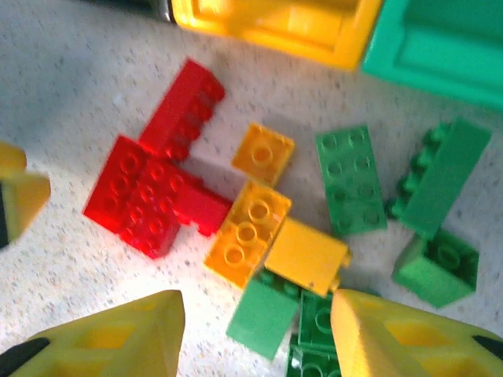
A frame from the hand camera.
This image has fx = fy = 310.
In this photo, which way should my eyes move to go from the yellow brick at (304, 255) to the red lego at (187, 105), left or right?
left
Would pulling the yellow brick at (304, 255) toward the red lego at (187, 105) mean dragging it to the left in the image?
yes
